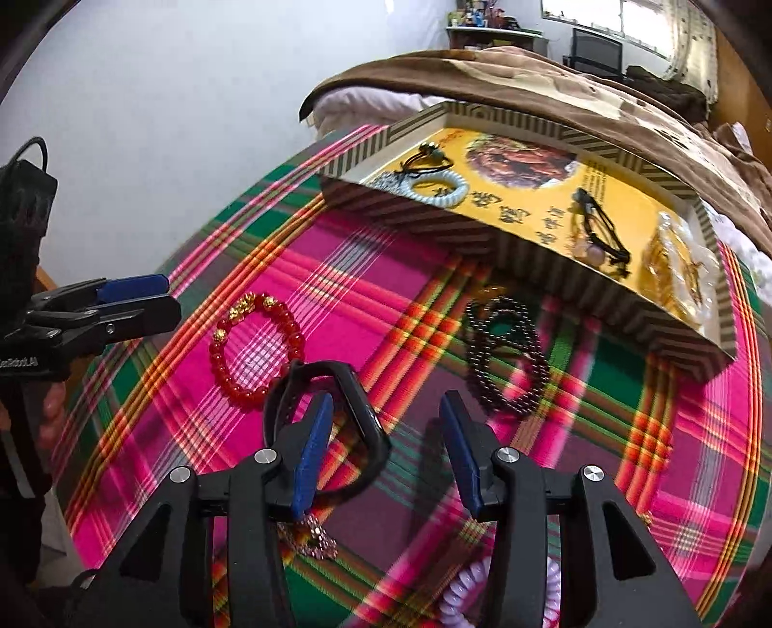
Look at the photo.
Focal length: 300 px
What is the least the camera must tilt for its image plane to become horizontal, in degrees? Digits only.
36
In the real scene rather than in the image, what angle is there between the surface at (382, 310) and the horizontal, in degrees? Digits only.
0
